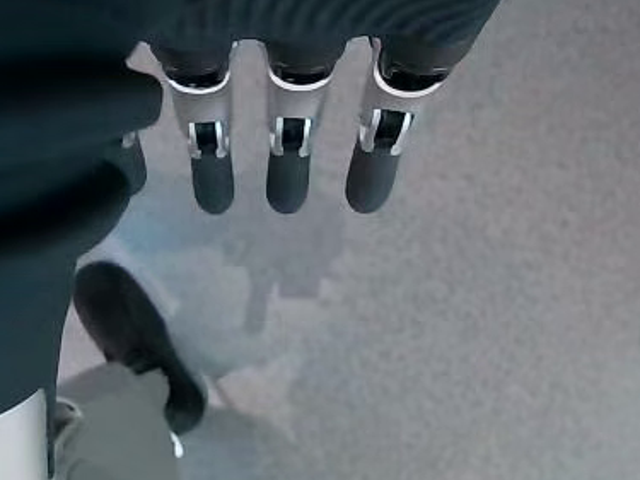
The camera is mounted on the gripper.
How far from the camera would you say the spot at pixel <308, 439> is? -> 0.533 m
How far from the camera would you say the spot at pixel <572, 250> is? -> 0.560 m
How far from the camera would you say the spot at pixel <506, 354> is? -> 0.550 m
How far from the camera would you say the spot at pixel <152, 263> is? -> 0.544 m
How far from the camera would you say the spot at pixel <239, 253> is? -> 0.546 m
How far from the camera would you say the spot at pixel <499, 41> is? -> 0.567 m
